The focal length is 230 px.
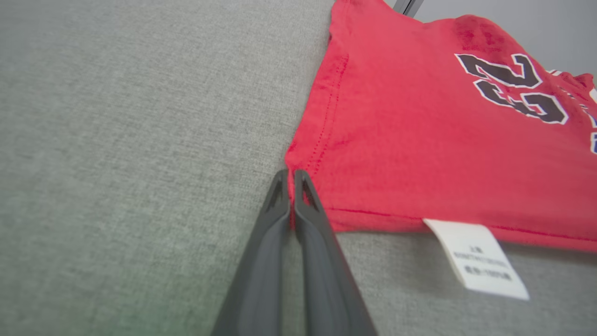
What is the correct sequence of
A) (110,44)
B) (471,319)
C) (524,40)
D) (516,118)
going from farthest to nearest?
(524,40) → (516,118) → (110,44) → (471,319)

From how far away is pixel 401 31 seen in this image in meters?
0.230

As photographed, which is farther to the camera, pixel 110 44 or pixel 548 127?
pixel 548 127

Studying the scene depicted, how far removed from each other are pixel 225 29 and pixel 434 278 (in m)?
0.203

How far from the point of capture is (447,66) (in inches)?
7.95

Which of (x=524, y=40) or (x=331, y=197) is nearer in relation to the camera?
(x=331, y=197)

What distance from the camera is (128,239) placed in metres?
0.082

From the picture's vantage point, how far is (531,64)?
0.706ft

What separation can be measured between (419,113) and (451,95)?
0.148ft

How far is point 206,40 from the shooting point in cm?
15.8

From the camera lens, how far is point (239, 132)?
116 millimetres

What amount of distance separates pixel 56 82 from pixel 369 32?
0.761 feet

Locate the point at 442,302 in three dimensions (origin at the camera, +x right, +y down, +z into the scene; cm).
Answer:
(6.1, 6.1, 9.4)

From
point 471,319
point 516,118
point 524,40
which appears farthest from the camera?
point 524,40

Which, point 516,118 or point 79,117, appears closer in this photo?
point 79,117

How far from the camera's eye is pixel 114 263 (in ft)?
0.253

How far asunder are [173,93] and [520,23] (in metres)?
0.813

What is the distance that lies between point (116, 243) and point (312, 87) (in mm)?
124

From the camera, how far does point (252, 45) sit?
165 millimetres

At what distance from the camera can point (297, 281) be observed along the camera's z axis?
0.279 feet

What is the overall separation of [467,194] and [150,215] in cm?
15.2

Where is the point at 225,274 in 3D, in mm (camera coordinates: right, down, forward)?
(-27, 43, 83)

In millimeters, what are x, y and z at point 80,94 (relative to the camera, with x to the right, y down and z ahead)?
(-110, -32, 111)
